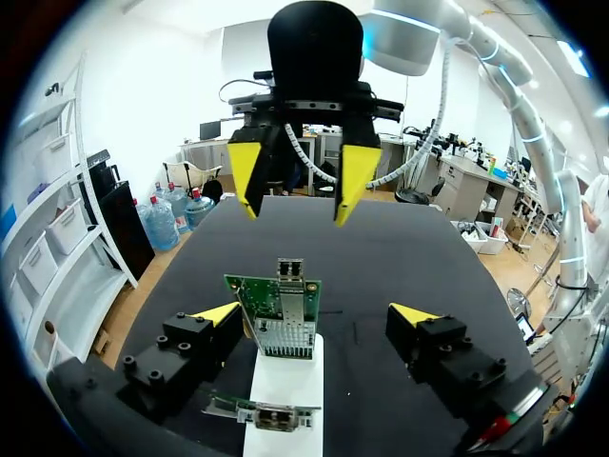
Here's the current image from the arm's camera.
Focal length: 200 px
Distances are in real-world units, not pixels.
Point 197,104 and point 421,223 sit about 3148 mm from each other.
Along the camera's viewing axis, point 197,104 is 2095 mm out.
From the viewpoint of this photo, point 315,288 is 131 mm away.
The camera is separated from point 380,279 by 326 mm.
